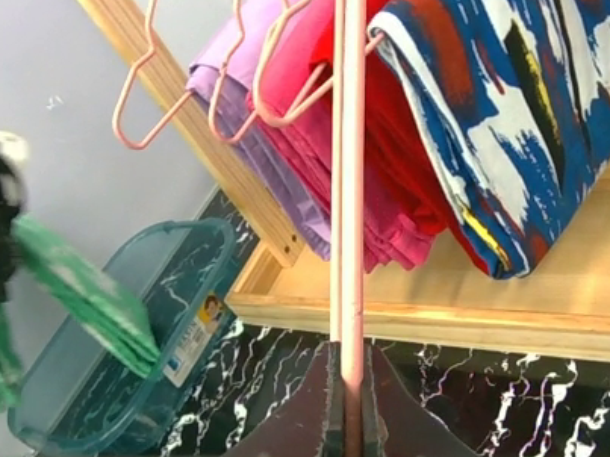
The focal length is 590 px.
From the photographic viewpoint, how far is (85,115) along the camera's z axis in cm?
102.0

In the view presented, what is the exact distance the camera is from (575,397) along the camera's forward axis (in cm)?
50.7

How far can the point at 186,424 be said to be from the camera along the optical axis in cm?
73.2

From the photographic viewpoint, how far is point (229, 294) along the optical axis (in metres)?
0.788

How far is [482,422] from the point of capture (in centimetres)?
53.7

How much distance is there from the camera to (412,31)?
0.381 metres

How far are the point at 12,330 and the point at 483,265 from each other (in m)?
0.740

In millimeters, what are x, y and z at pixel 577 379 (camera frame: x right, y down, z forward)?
(252, 139, 519)

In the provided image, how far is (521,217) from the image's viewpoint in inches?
18.04

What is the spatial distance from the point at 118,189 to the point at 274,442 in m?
1.035

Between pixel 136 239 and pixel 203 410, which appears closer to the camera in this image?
pixel 203 410

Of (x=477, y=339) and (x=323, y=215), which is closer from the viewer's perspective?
(x=323, y=215)

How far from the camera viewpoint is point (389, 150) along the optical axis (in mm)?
465

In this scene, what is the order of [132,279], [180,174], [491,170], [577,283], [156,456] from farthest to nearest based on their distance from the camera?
[180,174] > [132,279] > [156,456] > [577,283] > [491,170]

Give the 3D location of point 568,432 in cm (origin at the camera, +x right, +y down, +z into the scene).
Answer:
(23.2, 17.9, 48.9)

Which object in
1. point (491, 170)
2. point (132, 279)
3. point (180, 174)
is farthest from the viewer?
point (180, 174)

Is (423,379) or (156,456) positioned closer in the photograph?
(423,379)

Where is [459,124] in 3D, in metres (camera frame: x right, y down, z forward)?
(0.109, -0.073, 0.416)

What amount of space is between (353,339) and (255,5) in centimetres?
47.6

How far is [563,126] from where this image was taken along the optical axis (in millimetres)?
467

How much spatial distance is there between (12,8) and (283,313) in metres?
0.619

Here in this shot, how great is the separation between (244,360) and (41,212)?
429 mm

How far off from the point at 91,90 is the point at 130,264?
0.302m
